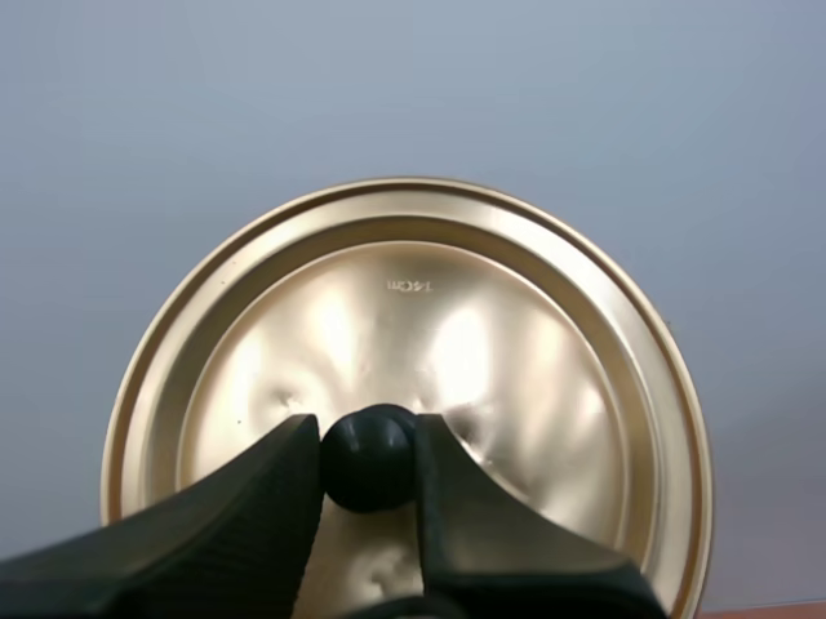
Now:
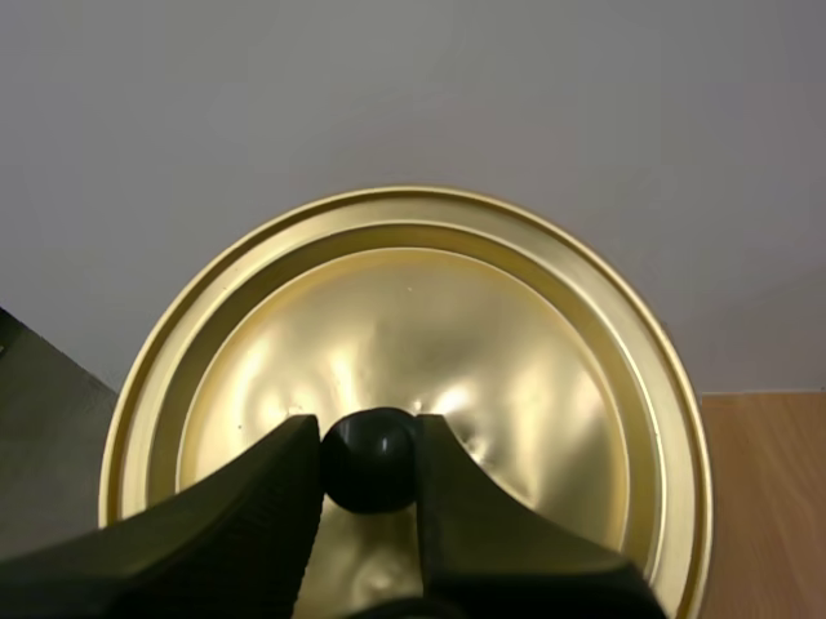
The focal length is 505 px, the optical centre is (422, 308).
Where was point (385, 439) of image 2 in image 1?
moved
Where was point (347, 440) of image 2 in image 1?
moved
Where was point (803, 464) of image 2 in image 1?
out of view
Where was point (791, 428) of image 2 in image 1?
out of view
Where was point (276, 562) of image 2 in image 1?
on the gripper
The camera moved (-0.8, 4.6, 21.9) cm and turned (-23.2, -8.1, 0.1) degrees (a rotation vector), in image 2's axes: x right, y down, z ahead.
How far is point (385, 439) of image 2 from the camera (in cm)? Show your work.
In image 1: it moved, so can't triangulate
Depth: about 12.2 cm
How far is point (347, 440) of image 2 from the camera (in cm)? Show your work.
In image 1: it moved, so can't triangulate
Depth: about 12.2 cm
